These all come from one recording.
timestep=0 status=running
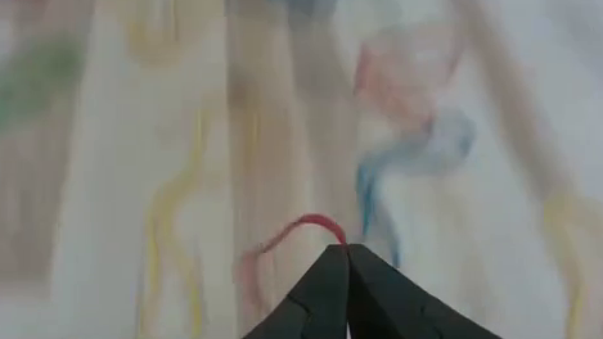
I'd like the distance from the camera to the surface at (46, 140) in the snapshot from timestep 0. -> Approx. 24.3cm.
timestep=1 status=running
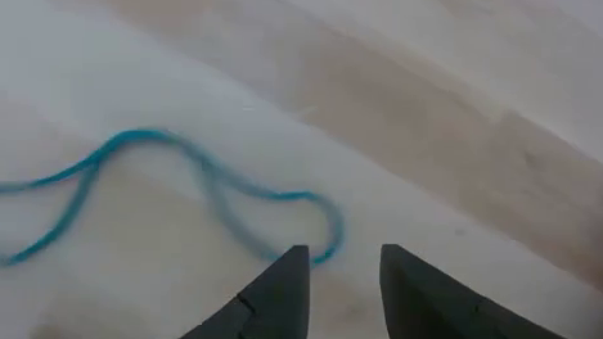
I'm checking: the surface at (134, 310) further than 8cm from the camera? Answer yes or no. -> Yes.
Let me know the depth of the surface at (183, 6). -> Approx. 15.3cm.
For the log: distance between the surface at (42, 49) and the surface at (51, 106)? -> Approx. 2.0cm.
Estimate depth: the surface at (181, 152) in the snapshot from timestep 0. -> Approx. 25.0cm.
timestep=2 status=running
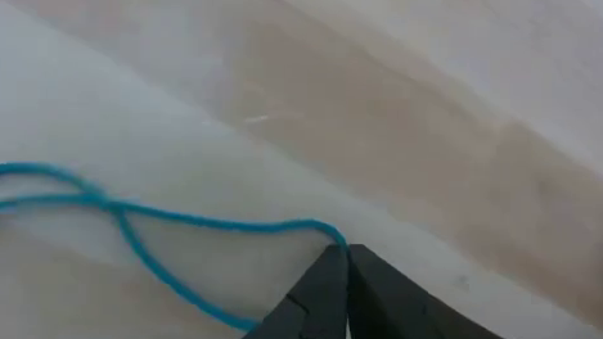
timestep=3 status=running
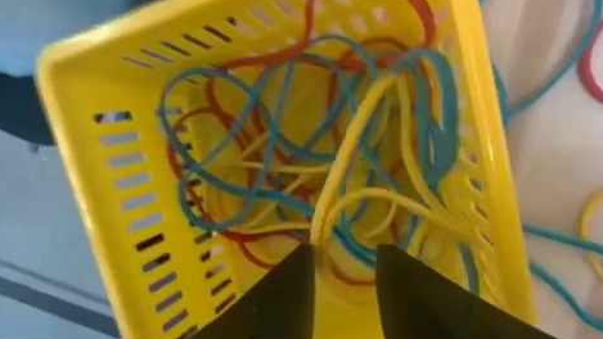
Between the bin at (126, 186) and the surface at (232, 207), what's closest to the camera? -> The bin at (126, 186).
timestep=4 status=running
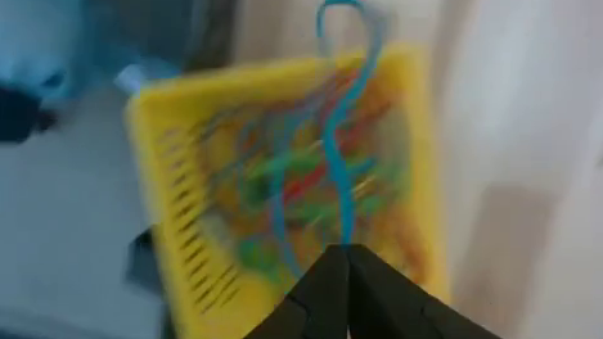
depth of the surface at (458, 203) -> Approx. 21.9cm.
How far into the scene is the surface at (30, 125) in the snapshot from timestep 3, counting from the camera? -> Approx. 54.4cm.
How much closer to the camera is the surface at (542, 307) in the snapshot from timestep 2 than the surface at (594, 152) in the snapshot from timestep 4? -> 7.8cm.
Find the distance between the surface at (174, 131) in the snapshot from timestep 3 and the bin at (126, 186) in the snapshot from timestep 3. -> Approx. 2.8cm.
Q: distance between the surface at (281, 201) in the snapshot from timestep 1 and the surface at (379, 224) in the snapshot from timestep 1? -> Approx. 3.8cm.
